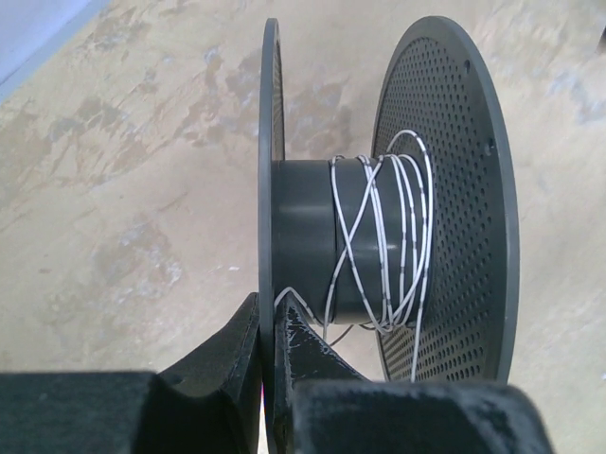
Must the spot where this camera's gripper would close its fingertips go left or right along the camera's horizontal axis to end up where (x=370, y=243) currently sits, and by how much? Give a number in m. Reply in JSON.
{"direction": "right", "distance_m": 0.037}

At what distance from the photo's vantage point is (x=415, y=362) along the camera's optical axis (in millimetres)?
164

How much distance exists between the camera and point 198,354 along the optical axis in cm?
8.6

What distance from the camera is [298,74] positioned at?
1.339ft

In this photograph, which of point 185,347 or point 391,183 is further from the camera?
point 185,347

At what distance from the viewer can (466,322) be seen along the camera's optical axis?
0.425ft

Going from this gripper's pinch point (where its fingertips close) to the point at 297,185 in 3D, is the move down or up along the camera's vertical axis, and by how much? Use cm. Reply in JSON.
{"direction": "up", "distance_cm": 4.3}

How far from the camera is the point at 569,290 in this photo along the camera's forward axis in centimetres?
34.2

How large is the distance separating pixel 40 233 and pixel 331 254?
14.50 inches

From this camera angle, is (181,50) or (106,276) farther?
(181,50)

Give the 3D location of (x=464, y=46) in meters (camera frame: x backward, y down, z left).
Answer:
(-0.133, -0.059, -0.052)

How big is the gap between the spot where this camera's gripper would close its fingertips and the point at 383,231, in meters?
0.050

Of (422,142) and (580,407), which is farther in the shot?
(580,407)

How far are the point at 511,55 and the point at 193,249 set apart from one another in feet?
1.159

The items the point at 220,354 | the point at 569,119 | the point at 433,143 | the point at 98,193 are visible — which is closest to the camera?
the point at 220,354

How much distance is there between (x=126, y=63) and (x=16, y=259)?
0.764ft

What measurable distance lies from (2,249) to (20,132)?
12.7 centimetres

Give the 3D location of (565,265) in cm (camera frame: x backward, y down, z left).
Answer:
(-34.6, 3.3, -22.3)

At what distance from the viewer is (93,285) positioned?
386 mm

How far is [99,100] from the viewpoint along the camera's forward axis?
1.399 ft

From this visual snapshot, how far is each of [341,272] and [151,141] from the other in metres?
0.319

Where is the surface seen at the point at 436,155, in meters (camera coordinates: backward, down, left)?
(-0.152, -0.027, -0.049)

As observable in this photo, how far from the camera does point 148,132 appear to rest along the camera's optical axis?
41.3 centimetres

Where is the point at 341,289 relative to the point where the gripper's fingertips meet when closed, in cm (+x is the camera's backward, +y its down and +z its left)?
(-1.6, -0.1, -2.6)

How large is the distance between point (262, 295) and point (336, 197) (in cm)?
6.6

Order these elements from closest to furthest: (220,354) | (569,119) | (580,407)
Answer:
1. (220,354)
2. (580,407)
3. (569,119)

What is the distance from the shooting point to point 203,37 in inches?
16.87
